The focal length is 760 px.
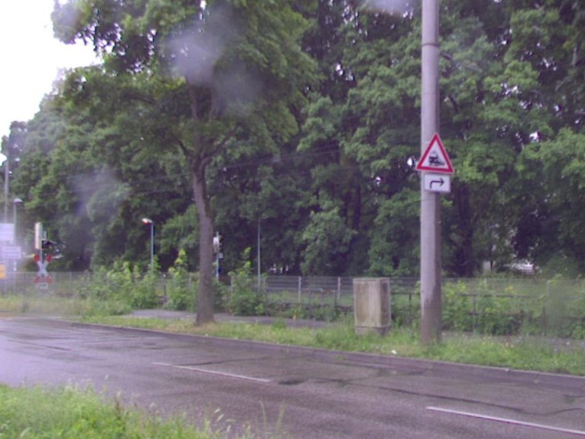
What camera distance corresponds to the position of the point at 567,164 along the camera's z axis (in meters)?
28.9

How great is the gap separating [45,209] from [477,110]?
3645 cm

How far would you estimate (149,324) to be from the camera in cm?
2078

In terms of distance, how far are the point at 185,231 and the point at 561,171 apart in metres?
25.6

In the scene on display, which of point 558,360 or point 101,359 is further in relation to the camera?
point 101,359

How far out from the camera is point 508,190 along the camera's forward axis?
3199cm

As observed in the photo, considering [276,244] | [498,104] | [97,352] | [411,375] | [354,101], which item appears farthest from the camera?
[276,244]

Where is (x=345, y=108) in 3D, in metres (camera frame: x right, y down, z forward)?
(2.61, -5.16, 36.47)

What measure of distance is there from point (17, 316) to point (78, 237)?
3704cm

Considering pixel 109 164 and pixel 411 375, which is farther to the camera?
pixel 109 164

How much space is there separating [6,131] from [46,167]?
38.0 feet

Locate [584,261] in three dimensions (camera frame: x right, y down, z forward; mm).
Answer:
(12859, 1818, 32255)

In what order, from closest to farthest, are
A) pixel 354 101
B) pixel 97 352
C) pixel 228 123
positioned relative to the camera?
pixel 97 352 < pixel 228 123 < pixel 354 101

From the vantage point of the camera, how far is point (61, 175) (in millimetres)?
59502

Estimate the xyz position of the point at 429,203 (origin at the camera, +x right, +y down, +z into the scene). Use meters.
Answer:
(6.00, -0.66, 32.63)

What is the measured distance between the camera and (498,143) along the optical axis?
32.3 meters

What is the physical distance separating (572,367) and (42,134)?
62865 millimetres

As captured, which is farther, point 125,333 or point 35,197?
point 35,197

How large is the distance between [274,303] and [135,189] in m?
31.9

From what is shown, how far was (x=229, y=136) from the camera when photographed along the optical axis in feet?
63.2

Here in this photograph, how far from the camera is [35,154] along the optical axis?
6331 centimetres

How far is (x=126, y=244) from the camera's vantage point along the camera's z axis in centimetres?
5834

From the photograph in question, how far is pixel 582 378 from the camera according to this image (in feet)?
35.0
